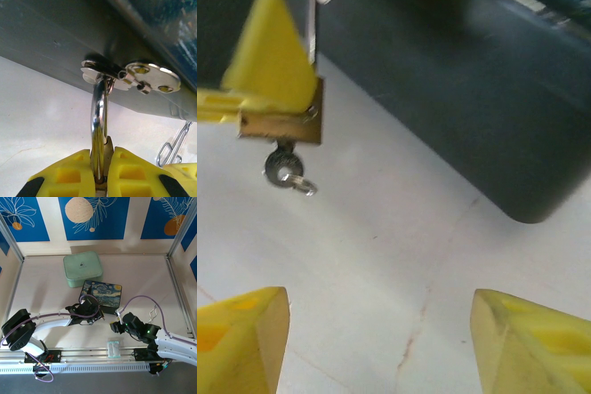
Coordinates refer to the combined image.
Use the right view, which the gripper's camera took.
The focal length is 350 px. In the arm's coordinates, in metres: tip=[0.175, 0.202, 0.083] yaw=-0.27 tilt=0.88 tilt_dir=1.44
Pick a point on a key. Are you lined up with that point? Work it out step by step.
Key: at (282, 168)
Where the gripper would land if lowered straight down: (404, 315)
Gap right in the picture ≈ -0.038 m
Gap up in the picture ≈ 0.047 m
Picture right, in the arm's axes = (cos(yaw), sin(yaw)) = (cos(-0.27), sin(-0.27)) = (0.964, -0.267)
Picture up, in the arm's axes = (-sin(yaw), cos(yaw)) = (0.267, 0.964)
Move = gap right × picture right + gap up × picture up = -0.038 × (0.964, -0.267) + 0.047 × (0.267, 0.964) = (-0.024, 0.055) m
Goal = tip + move = (0.175, 0.202) + (-0.024, 0.055) = (0.151, 0.257) m
Length of the move = √((-0.024)² + 0.055²) = 0.060 m
Lined up (within 0.02 m)? 0.060 ≥ 0.02, so no
